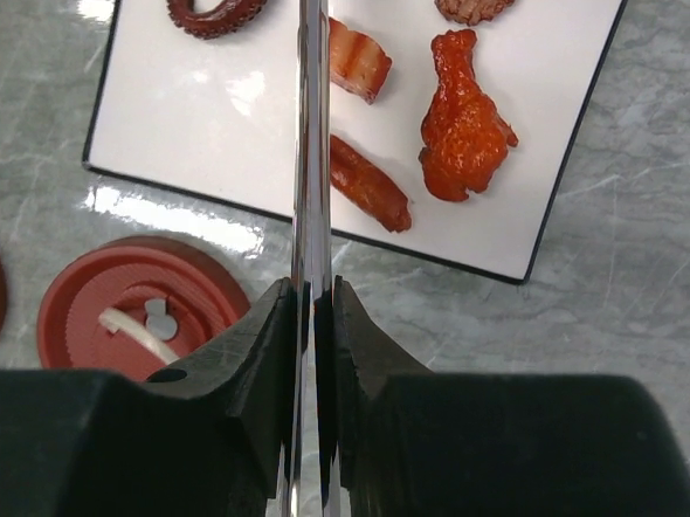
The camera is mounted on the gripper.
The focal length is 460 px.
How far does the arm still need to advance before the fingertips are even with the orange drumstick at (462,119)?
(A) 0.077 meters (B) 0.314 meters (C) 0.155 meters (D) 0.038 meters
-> (A) 0.077 meters
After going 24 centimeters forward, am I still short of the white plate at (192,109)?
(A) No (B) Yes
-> (A) No
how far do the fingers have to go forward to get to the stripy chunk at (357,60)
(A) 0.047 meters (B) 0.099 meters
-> (B) 0.099 meters
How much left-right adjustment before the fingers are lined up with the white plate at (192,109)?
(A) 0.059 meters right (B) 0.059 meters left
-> (B) 0.059 meters left
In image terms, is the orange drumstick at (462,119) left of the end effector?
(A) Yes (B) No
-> (B) No
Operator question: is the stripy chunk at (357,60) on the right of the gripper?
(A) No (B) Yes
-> (B) Yes
